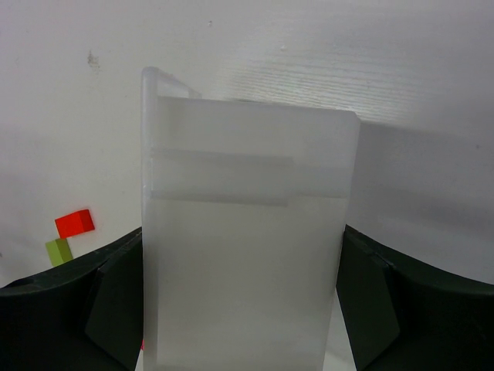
* **the lime green block at [57, 247] left-right offset from the jaws (centimeters; positive means left):** 23
* **claw tip to the red block at [76, 223] distance (centimeters):** 27
* **the lime green block at [57, 247] ahead of fingertips along the tool axis (centimeters):** 10
